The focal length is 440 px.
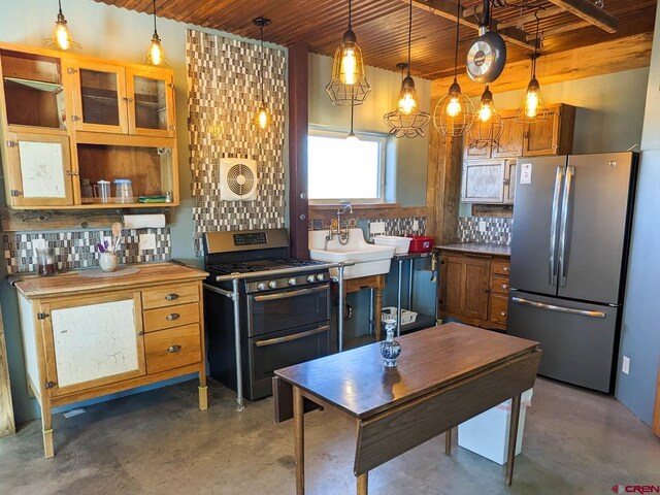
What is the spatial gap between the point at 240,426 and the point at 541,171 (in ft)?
9.68

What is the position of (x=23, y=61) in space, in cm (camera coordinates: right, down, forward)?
(-178, -108, 258)

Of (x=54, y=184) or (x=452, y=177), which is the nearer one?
(x=54, y=184)

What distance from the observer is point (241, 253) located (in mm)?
3650

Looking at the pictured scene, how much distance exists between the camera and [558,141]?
4.18m

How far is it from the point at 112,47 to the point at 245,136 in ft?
3.64

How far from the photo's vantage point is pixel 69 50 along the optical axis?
2814mm

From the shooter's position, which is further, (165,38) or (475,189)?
(475,189)

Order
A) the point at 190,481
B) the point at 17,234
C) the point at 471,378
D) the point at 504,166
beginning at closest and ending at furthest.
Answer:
the point at 471,378, the point at 190,481, the point at 17,234, the point at 504,166

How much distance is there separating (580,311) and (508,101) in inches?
100

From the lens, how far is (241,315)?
3068 mm

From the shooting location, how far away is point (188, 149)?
3361mm

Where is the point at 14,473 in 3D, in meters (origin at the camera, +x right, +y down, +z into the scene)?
(-1.67, 1.20, 2.35)

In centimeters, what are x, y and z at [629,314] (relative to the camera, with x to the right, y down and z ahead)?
(212, 47, 314)

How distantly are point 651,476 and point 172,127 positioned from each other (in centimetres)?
351

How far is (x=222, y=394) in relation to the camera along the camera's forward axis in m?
3.33

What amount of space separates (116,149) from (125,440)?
193cm

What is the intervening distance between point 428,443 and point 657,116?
8.48 feet

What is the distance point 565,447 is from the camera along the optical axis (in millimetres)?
2639

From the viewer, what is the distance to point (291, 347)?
3324mm

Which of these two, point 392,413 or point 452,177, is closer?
point 392,413

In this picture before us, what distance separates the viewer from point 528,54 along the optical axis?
4.08 m

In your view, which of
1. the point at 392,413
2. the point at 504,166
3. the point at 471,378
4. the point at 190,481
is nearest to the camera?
the point at 392,413
